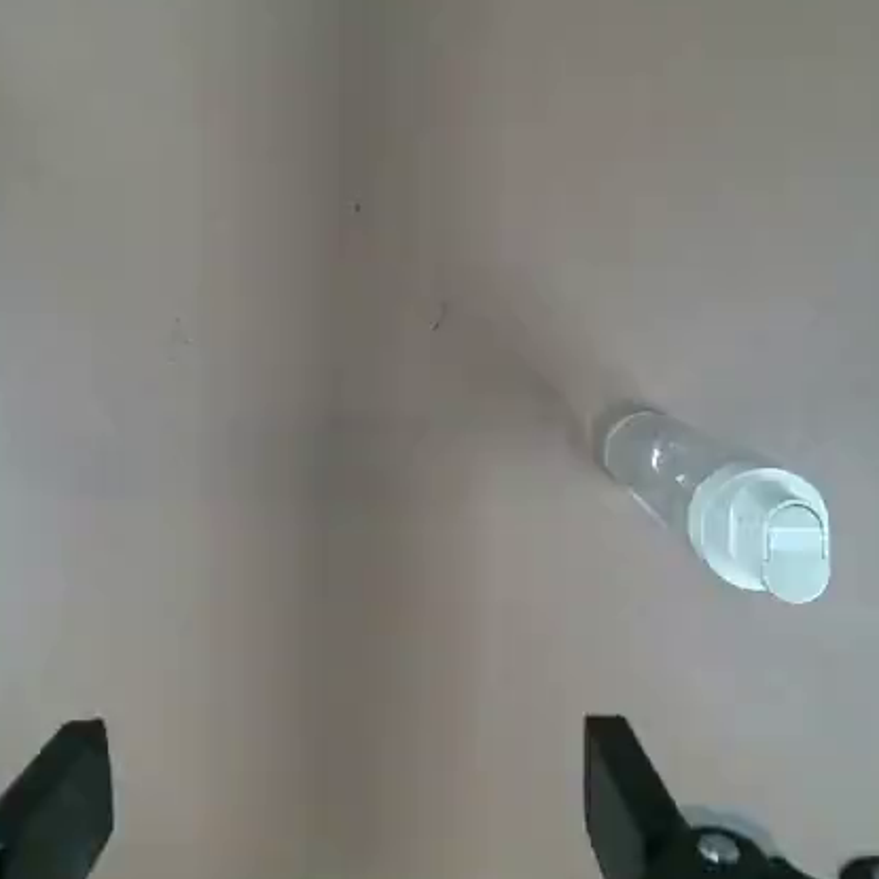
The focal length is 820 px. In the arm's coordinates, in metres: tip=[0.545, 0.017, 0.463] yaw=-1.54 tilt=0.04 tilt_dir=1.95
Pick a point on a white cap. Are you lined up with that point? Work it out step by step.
White cap: pixel (757, 517)
Going straight down, the gripper lands at: (415, 429)
Error right in the picture ≈ 0.160 m
Error up in the picture ≈ -0.012 m
Picture right, in the arm's axes = (cos(yaw), sin(yaw)) = (cos(-1.54), sin(-1.54)) = (0.031, -1.000)
Picture up, in the arm's axes = (-sin(yaw), cos(yaw)) = (1.000, 0.031)
Move = error right × picture right + error up × picture up = 0.160 × (0.031, -1.000) + (-0.012) × (1.000, 0.031) = (-0.007, -0.160) m
Goal = tip + move = (0.545, 0.017) + (-0.007, -0.160) = (0.538, -0.143) m
Distance to move = √((-0.007)² + (-0.160)²) = 0.160 m
Lined up (within 0.02 m)? 0.160 ≥ 0.02, so no
